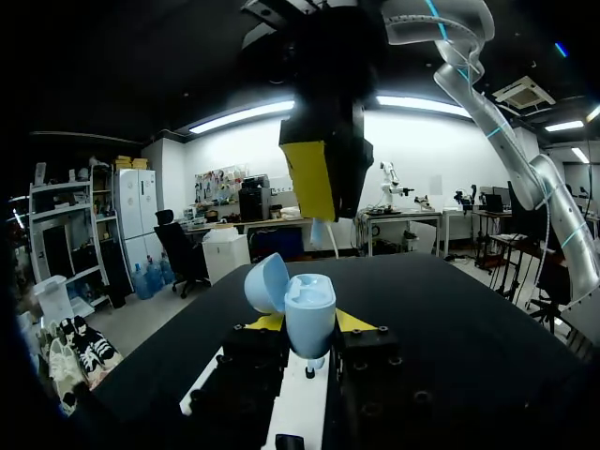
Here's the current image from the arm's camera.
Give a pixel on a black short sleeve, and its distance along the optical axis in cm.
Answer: I can't see the black short sleeve here.
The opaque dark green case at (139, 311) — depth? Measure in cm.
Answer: I can't tell, because I don't see any opaque dark green case.
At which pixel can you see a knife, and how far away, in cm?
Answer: No knife in view, so I can't say.
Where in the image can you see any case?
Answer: (309, 314)
